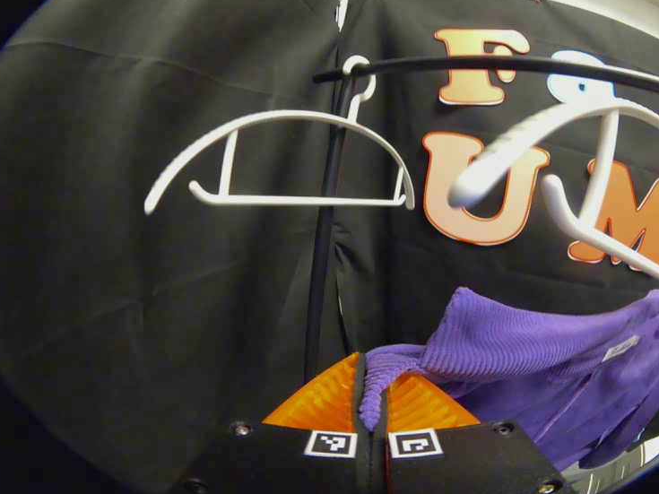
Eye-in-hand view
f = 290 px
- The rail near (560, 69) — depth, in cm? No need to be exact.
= 15
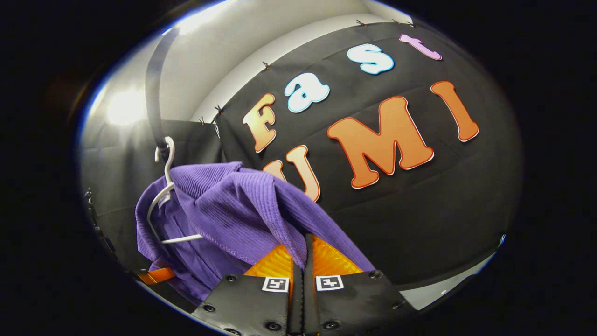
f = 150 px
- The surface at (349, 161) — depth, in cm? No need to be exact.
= 59
